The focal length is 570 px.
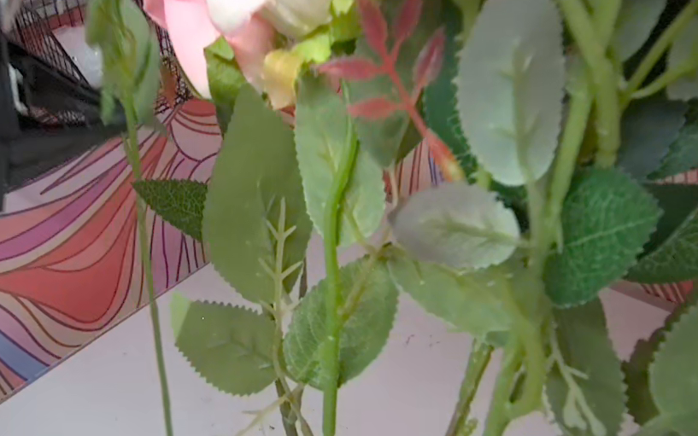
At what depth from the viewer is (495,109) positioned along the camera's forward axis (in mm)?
124

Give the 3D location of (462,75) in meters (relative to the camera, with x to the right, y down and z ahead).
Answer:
(0.021, -0.026, 0.120)

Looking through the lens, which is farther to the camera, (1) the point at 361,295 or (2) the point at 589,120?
(1) the point at 361,295

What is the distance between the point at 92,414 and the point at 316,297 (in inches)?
20.58

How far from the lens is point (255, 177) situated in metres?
0.19

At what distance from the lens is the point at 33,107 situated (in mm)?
294

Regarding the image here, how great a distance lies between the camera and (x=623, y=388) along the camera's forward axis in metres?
0.17

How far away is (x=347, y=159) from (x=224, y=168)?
0.04m

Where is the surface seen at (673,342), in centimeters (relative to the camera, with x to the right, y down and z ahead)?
(7.6, 2.9, 15.1)

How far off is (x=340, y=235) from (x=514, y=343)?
5.9 cm

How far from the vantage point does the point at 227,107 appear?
0.19 meters

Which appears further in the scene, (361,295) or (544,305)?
(361,295)

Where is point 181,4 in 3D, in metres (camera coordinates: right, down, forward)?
(-0.057, -0.065, 0.188)

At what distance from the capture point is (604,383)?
16.7cm

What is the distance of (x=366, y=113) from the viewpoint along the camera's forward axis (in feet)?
0.47

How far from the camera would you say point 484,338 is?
0.553 feet

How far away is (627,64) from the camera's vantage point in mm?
139

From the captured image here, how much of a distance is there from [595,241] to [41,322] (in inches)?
28.21

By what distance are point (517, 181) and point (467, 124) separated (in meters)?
0.02

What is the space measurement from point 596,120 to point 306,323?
107mm
